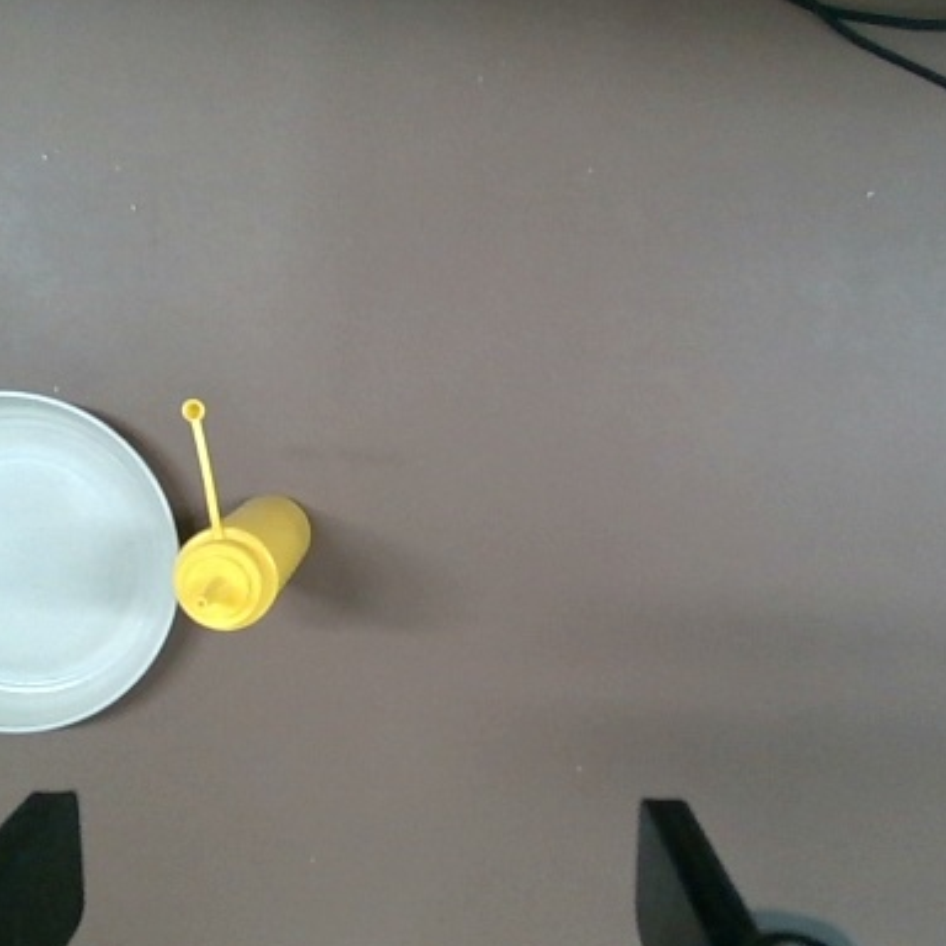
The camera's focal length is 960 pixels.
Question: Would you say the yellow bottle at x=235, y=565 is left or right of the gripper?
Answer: left

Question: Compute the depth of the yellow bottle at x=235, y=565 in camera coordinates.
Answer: ~42.3 centimeters

